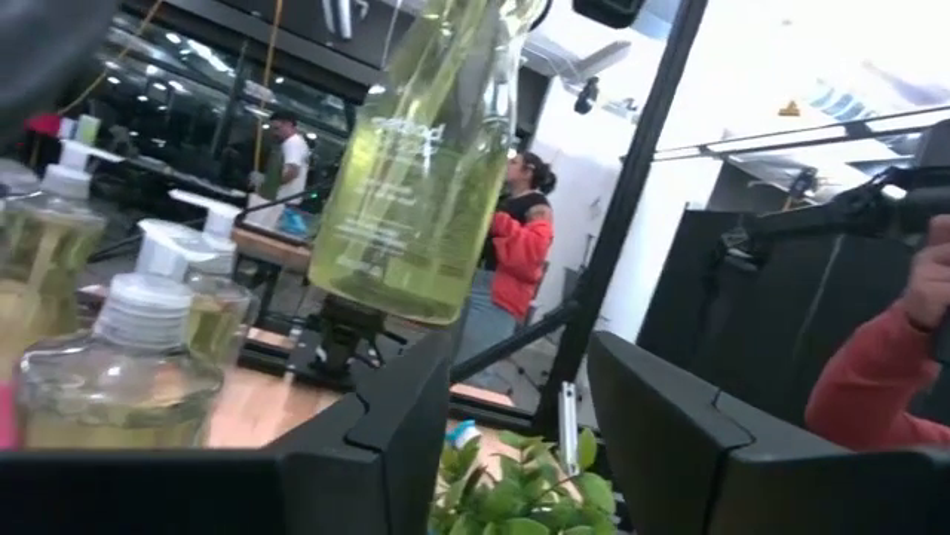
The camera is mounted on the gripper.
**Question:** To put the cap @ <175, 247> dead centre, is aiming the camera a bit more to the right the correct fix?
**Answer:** no

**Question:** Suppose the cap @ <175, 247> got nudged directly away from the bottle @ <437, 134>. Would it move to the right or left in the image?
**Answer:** left

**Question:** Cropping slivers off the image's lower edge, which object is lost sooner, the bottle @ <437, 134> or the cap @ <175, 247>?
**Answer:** the cap

